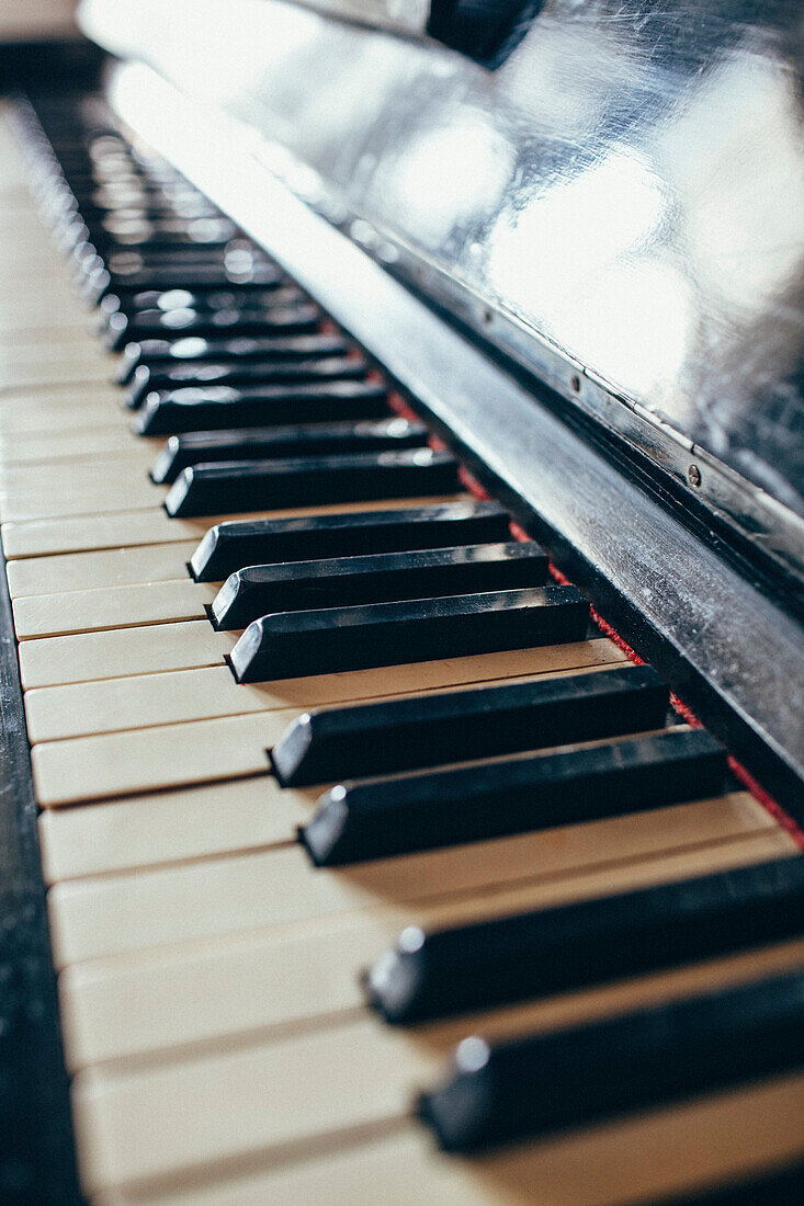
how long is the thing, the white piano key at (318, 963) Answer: Best guess, 14.0 cm.
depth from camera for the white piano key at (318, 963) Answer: It's 28.9 cm away.
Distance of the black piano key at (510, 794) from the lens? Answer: Depth: 31.8 cm.
